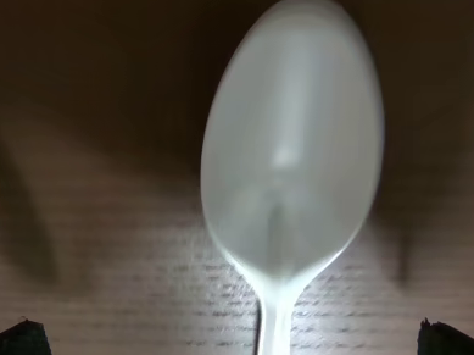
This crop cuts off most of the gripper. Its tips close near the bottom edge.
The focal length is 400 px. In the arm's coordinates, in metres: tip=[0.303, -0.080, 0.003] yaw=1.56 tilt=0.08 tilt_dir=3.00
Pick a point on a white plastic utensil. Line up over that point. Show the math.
White plastic utensil: pixel (291, 156)
Going straight down, the gripper lands at: (224, 306)
Offset right in the picture ≈ 0.014 m
Offset up in the picture ≈ 0.045 m
Picture right, in the arm's axes = (cos(yaw), sin(yaw)) = (cos(1.56), sin(1.56)) = (0.011, 1.000)
Picture up, in the arm's axes = (-sin(yaw), cos(yaw)) = (-1.000, 0.011)
Move = offset right × picture right + offset up × picture up = 0.014 × (0.011, 1.000) + 0.045 × (-1.000, 0.011) = (-0.045, 0.014) m
Goal = tip + move = (0.303, -0.080) + (-0.045, 0.014) = (0.258, -0.066) m
Distance to move = √((-0.045)² + 0.014²) = 0.047 m
Lined up to begin with (within 0.02 m)? 0.047 ≥ 0.02, so no
